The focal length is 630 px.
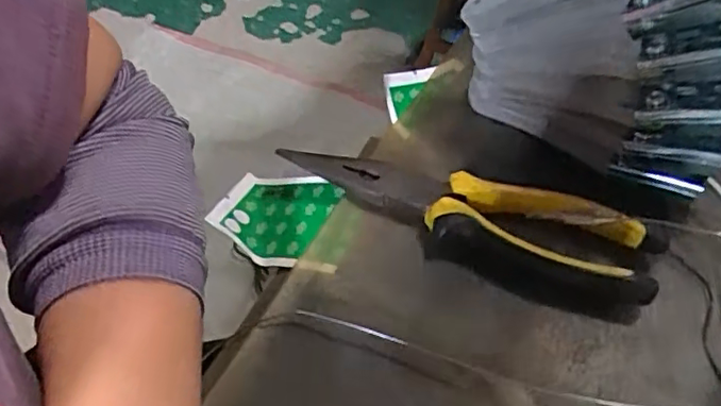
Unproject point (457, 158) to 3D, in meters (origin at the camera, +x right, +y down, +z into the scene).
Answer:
(0.051, -0.023, 0.330)

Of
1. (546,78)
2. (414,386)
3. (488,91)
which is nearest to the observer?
(414,386)

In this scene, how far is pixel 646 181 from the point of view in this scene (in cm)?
31.4

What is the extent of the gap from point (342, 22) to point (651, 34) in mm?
1298

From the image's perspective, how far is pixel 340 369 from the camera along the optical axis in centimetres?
27.7

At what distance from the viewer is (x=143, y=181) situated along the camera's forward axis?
0.278 meters

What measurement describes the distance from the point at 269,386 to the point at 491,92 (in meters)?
0.191

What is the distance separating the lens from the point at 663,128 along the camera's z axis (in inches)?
11.09

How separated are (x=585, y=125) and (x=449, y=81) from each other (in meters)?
0.094

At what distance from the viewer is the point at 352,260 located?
31.0 centimetres

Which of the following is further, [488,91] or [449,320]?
[488,91]

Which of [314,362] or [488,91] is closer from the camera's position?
[314,362]

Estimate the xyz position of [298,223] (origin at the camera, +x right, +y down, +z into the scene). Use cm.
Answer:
(-3.3, 1.1, 33.1)

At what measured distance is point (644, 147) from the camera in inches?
11.71

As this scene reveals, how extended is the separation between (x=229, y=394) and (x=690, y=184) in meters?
0.237

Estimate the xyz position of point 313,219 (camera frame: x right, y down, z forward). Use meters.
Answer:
(-0.025, 0.009, 0.329)

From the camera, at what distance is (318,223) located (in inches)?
12.85

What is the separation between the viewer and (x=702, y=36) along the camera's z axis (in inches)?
9.98

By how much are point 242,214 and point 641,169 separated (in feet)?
0.672

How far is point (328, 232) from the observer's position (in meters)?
0.321

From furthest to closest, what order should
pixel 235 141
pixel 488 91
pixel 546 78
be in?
pixel 235 141 → pixel 488 91 → pixel 546 78

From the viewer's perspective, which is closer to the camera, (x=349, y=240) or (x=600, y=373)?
(x=600, y=373)

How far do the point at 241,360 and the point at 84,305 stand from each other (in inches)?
2.84
